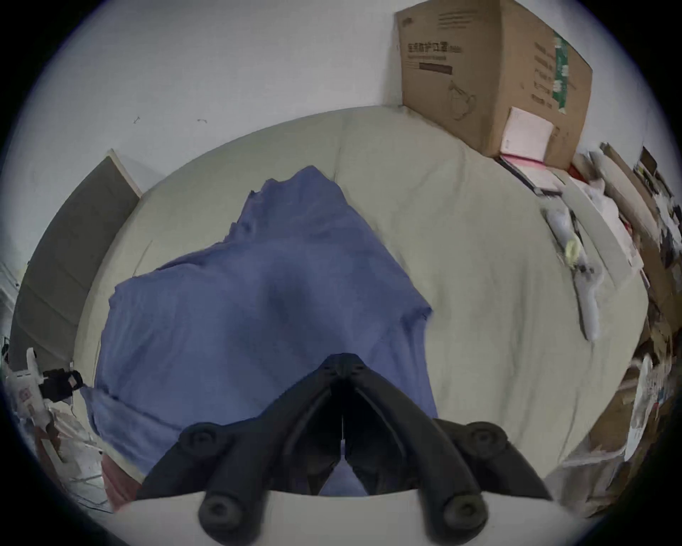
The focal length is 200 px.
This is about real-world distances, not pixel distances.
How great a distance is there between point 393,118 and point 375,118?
0.062 meters

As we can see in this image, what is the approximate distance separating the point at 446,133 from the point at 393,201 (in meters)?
0.412

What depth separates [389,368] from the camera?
17.4 centimetres

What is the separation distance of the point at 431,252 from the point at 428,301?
6.9 cm

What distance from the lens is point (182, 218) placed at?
38.7 cm

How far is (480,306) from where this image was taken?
0.192 m

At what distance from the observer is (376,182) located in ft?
1.080

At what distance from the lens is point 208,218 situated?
35.7 cm

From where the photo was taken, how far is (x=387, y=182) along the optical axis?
32.6 cm

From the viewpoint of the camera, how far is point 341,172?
14.28 inches

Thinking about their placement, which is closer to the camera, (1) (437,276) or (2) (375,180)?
(1) (437,276)

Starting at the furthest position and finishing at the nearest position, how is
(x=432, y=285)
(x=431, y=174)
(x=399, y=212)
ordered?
(x=431, y=174) → (x=399, y=212) → (x=432, y=285)

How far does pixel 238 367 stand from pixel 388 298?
173mm

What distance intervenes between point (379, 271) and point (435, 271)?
6.9 centimetres

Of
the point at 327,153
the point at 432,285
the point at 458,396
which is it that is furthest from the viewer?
the point at 327,153

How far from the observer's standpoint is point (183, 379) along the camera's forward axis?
0.613 feet

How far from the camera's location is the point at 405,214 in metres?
0.279

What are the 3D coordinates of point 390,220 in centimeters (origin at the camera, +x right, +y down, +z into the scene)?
(7.0, -7.4, 27.5)

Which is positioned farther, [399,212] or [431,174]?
[431,174]

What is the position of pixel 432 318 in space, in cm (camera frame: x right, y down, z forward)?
(9.6, 4.7, 19.5)

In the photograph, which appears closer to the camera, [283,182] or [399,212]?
[399,212]

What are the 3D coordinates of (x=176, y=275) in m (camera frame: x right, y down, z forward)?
(-0.273, 0.003, 0.262)

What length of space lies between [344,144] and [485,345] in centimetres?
50.2
